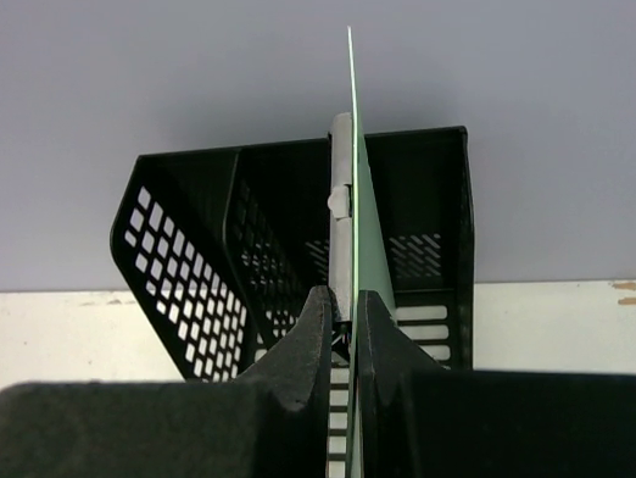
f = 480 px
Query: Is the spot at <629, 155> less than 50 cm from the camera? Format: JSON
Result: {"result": true}
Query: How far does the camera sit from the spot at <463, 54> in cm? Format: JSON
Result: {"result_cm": 30.5}
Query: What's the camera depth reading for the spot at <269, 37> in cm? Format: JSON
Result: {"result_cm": 31.0}
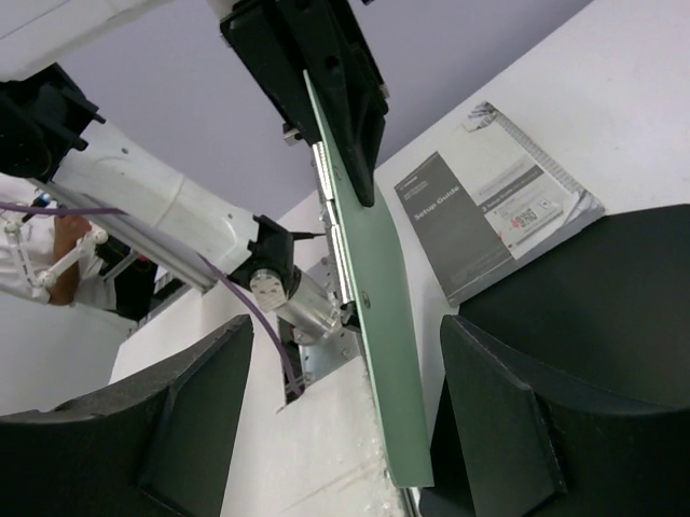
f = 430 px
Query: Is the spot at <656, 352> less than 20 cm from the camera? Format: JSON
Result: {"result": false}
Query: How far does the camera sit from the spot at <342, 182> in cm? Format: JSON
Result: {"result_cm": 21.7}
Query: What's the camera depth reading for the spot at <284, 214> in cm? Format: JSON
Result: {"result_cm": 82.8}
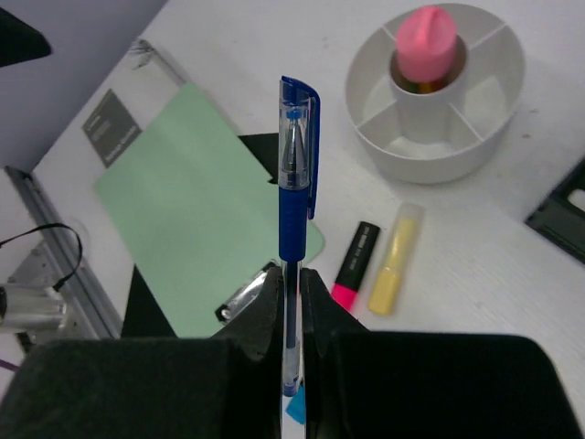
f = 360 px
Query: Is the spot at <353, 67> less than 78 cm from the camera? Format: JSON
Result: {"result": true}
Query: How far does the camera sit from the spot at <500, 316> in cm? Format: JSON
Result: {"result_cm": 33.2}
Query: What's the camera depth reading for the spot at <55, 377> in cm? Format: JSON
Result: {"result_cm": 3.2}
